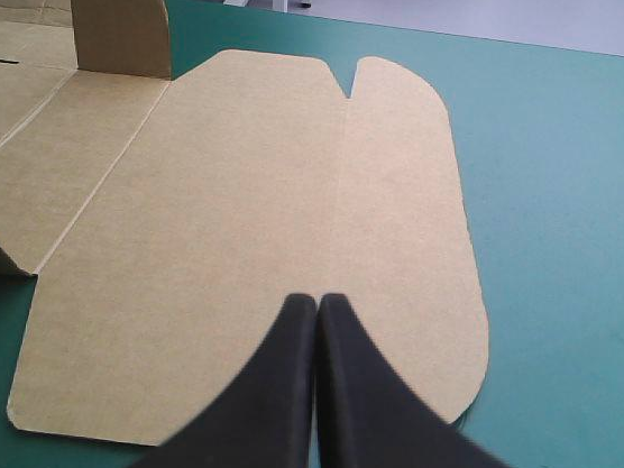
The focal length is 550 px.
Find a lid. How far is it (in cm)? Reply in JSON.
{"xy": [246, 202], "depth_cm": 41.3}
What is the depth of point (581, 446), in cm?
28.7
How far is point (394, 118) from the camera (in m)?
0.53
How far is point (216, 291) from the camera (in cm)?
34.3
